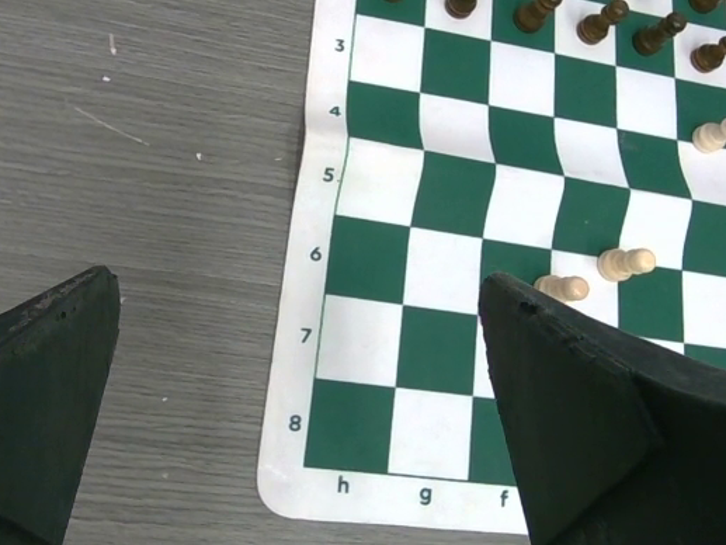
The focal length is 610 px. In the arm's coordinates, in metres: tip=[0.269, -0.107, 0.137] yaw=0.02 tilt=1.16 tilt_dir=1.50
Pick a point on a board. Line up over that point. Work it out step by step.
Board: pixel (503, 158)
Spot straight below the gripper: (243, 330)
Error right in the picture: about 0.123 m
Error up in the picture: about 0.084 m
Picture right, in the arm's axes = (cos(yaw), sin(yaw)) = (cos(0.02), sin(0.02)) = (1.000, 0.020)
Picture up, in the arm's axes = (-sin(yaw), cos(yaw)) = (-0.020, 1.000)
Move = error right * picture right + error up * picture up = 0.123 * (1.000, 0.020) + 0.084 * (-0.020, 1.000) = (0.121, 0.086) m
Target = tip + move = (0.269, -0.107) + (0.121, 0.086) = (0.390, -0.021) m
Length of the move = sqrt(0.121^2 + 0.086^2) = 0.148 m
Lined up before the move (within 0.02 m)? 0.148 >= 0.02, so no
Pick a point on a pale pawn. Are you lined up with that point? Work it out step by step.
Pale pawn: pixel (711, 136)
Spot straight below the gripper: (243, 330)
Error right in the picture: about 0.246 m
Error up in the picture: about 0.104 m
Picture right, in the arm's axes = (cos(yaw), sin(yaw)) = (cos(0.02), sin(0.02)) = (1.000, 0.020)
Picture up, in the arm's axes = (-sin(yaw), cos(yaw)) = (-0.020, 1.000)
Move = error right * picture right + error up * picture up = 0.246 * (1.000, 0.020) + 0.104 * (-0.020, 1.000) = (0.244, 0.109) m
Target = tip + move = (0.269, -0.107) + (0.244, 0.109) = (0.513, 0.002) m
Length of the move = sqrt(0.244^2 + 0.109^2) = 0.267 m
Lined up (within 0.02 m)? 0.267 >= 0.02, so no
